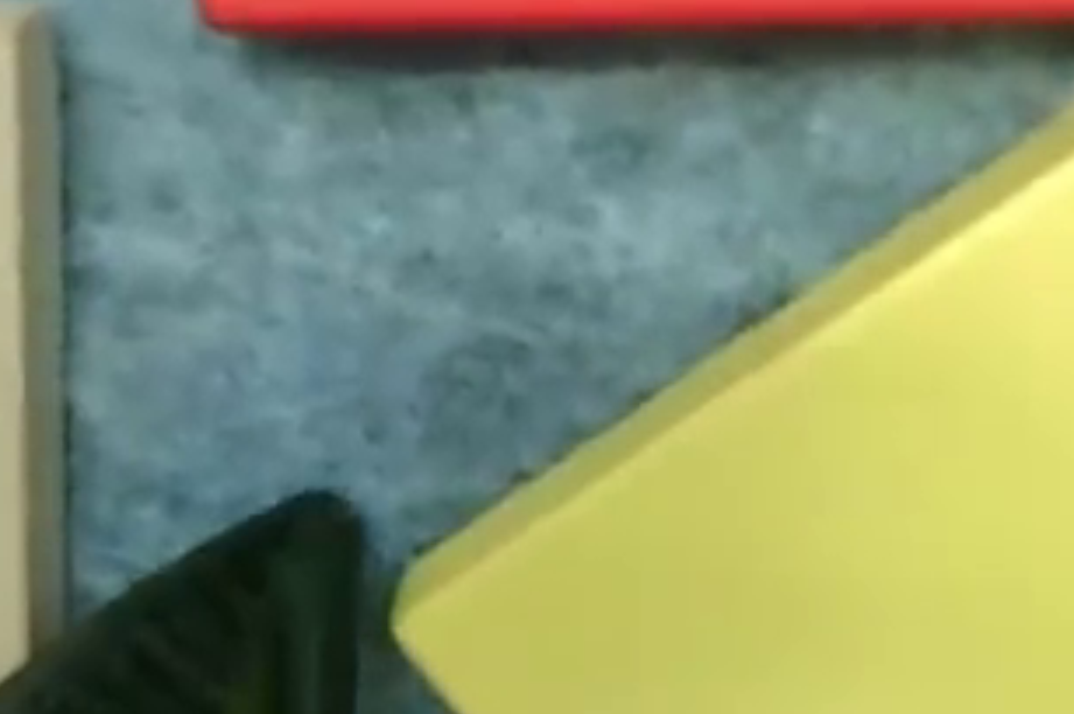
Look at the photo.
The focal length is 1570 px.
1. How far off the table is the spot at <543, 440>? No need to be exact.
It's 0cm up.
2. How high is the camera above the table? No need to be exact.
The camera is at 10cm.
